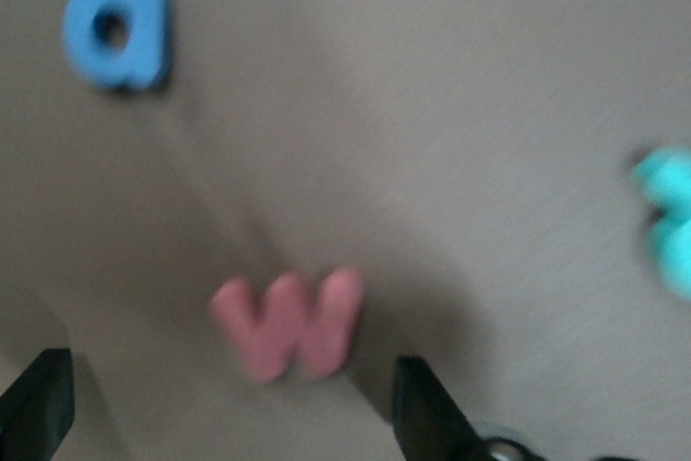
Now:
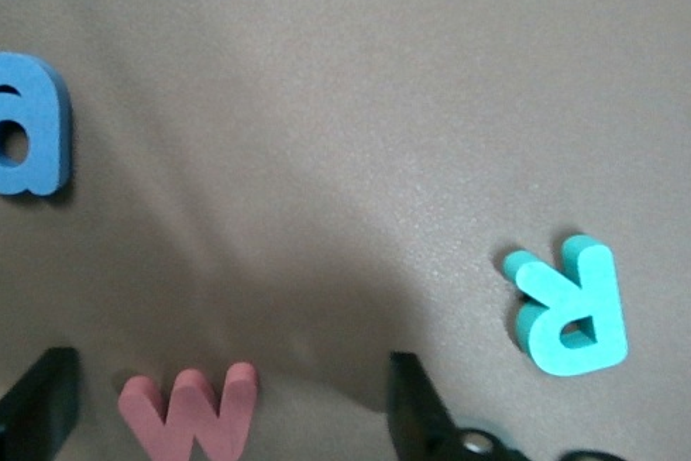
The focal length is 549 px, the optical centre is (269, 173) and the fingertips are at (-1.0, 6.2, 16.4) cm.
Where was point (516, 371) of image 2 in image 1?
[642, 298]
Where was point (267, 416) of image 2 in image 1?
[365, 337]
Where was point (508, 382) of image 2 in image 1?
[629, 313]
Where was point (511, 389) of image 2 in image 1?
[631, 323]
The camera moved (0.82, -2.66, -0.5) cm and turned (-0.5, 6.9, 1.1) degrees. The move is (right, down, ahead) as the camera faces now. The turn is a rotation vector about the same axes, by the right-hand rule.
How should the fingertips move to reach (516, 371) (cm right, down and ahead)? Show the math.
Same point in image 1: (642, 298)
Lens distortion: small
With the camera's turn undone = (642, 298) rotated by (0.5, -6.9, -1.1) degrees = (554, 278)
Parallax in y = 278 − 371 = -93 px
Pixels from centre = 278 − 173 = 105 px
Depth = (focal length × move down − pixels from centre × move ahead) ÷ parallax = (549 × (-2.66) − 105 × (-0.5)) ÷ (-93) = (-1460.34 − (-52.5)) ÷ (-93) = -1407.84 ÷ (-93) = 15.1 cm
Right of the camera = (x − centre x) × depth ÷ focal length = (516 − 269) × 15.1 ÷ 549 = 6.8 cm
Down from the camera = (y − centre y) × depth ÷ focal length = (371 − 173) × 15.1 ÷ 549 = 5.4 cm
From the fingertips = (right, down, depth) − fingertips = (6.8, 5.4, 15.1) − (-1.0, 6.2, 16.4) = (7.8, -0.8, -1.3) cm
Would closing now pinch that exact spot? no
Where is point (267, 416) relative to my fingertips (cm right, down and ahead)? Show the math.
Same point in image 1: (365, 337)
Lens distortion: small
With the camera's turn undone = (365, 337) rotated by (0.5, -6.9, -1.1) degrees = (301, 328)
Parallax in y = 328 − 416 = -88 px
Pixels from centre = 328 − 173 = 155 px
Depth = (focal length × move down − pixels from centre × move ahead) ÷ parallax = (549 × (-2.66) − 155 × (-0.5)) ÷ (-88) = (-1460.34 − (-77.5)) ÷ (-88) = -1382.84 ÷ (-88) = 15.7 cm
Right of the camera = (x − centre x) × depth ÷ focal length = (267 − 269) × 15.7 ÷ 549 = -0.1 cm
Down from the camera = (y − centre y) × depth ÷ focal length = (416 − 173) × 15.7 ÷ 549 = 6.9 cm
From the fingertips = (right, down, depth) − fingertips = (-0.1, 6.9, 15.7) − (-1.0, 6.2, 16.4) = (0.9, 0.7, -0.7) cm
Would closing now pinch that exact spot? yes
